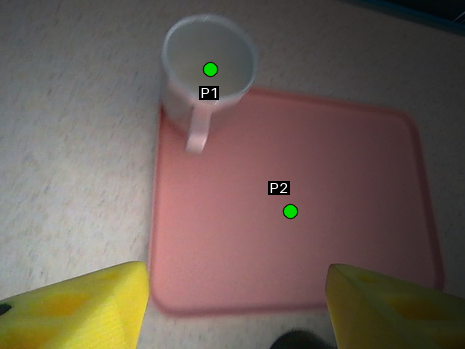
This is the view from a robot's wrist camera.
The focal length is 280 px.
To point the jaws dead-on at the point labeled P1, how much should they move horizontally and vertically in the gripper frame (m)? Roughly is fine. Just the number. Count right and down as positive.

(-0.03, -0.04)

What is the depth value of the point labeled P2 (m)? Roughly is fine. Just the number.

0.34

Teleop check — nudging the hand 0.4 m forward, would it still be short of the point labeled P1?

No.

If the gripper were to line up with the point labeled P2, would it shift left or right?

right

